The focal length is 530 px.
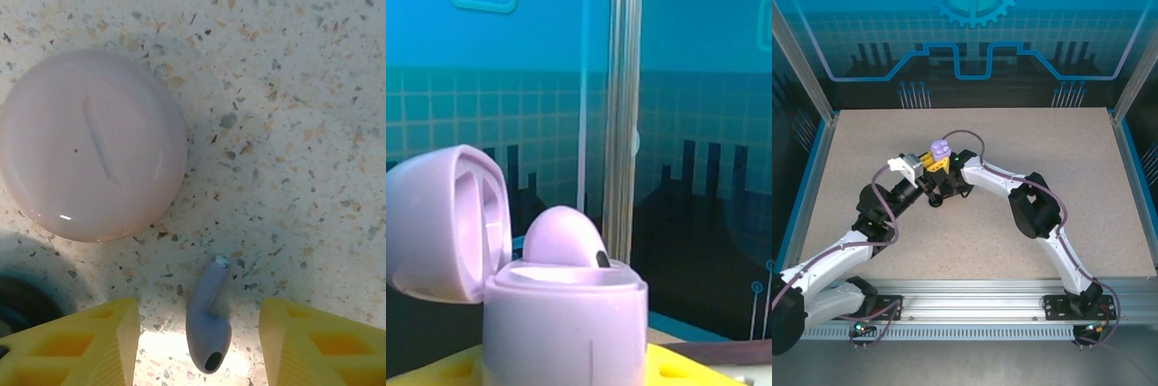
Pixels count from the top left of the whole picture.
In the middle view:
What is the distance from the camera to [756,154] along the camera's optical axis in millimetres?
769

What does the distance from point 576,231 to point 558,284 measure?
0.072 feet

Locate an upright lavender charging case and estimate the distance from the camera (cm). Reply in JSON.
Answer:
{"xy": [565, 381], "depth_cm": 6.0}

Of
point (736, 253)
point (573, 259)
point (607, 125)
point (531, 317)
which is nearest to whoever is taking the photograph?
point (531, 317)

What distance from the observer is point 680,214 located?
868 millimetres

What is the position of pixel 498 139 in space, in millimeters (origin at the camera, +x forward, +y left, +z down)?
(731, 112, -74)

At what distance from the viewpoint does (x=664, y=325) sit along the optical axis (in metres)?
0.884

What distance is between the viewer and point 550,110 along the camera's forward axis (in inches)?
31.36

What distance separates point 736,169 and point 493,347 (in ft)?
2.528

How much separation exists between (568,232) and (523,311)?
25 millimetres

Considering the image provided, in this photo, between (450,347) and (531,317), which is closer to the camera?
(531,317)

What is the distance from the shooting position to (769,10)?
0.725 metres

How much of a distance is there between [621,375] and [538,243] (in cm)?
2.7

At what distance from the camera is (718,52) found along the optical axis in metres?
0.784

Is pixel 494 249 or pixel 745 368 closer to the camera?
pixel 494 249

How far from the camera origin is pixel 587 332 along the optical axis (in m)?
0.060

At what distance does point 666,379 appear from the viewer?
76 millimetres

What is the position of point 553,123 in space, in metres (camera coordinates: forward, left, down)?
(0.806, 0.040, -0.106)
